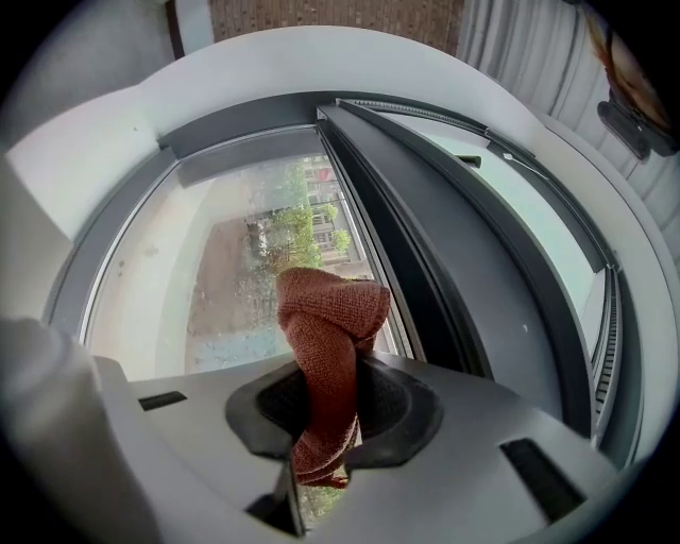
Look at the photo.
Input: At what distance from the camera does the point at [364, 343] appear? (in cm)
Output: 8.8 centimeters
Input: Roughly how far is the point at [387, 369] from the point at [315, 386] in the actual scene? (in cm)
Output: 3.8 centimeters
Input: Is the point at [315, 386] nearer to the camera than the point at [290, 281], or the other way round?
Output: the point at [315, 386]
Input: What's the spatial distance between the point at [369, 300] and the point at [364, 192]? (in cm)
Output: 14.2 centimeters
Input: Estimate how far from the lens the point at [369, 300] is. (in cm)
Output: 8.4 centimeters
